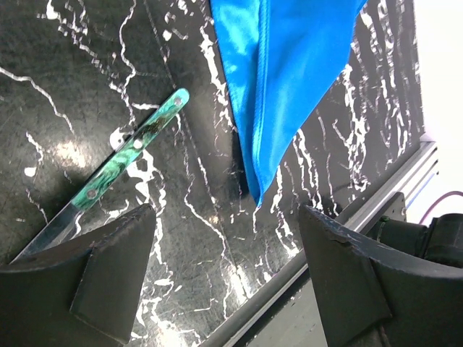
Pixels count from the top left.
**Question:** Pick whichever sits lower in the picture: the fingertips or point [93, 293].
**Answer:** point [93, 293]

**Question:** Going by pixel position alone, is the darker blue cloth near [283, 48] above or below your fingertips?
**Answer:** above

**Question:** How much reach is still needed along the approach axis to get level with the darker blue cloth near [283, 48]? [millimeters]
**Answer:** 184 mm

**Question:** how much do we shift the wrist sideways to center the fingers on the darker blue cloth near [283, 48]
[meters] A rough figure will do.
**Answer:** 0.05 m right

